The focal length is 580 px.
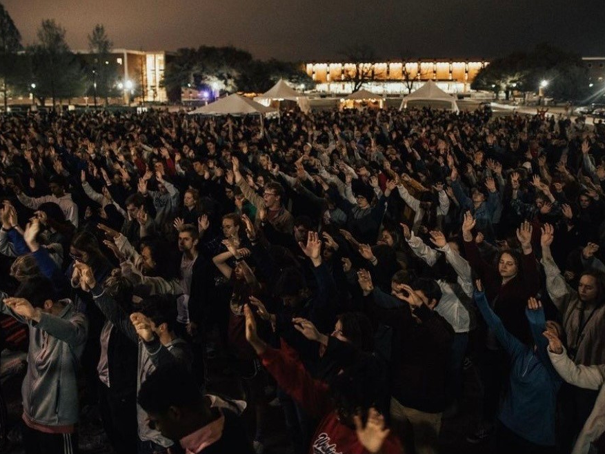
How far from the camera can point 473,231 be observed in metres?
6.15

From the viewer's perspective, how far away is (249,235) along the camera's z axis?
475cm

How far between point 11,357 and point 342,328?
4273 millimetres

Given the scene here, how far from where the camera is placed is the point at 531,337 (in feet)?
14.8

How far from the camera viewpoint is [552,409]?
140 inches

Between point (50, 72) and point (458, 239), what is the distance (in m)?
63.7

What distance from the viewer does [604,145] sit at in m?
13.9

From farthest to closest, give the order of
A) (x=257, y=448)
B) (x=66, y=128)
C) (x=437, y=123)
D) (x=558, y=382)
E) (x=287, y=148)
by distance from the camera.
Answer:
(x=437, y=123), (x=66, y=128), (x=287, y=148), (x=257, y=448), (x=558, y=382)

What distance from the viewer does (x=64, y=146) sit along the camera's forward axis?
13344mm

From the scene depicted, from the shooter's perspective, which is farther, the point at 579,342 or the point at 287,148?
the point at 287,148

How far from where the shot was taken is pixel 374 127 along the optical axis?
60.9ft

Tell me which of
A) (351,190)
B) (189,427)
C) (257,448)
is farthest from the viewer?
(351,190)

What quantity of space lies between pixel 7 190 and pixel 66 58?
63.9 meters

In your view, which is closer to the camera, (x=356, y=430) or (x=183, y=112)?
(x=356, y=430)

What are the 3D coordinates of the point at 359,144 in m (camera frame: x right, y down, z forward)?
(1.41, -2.06, 14.62)

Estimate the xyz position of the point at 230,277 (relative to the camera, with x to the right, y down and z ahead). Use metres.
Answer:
(-0.60, 0.42, 4.85)

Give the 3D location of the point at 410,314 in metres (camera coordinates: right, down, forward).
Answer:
(0.69, 0.56, 3.76)

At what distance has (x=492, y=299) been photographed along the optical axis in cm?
492

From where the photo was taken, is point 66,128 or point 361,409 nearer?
point 361,409

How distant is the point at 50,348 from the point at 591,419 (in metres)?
3.02

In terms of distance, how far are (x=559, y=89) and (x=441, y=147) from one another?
6443 cm

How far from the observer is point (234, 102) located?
54.6 feet

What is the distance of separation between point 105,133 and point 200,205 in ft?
34.0
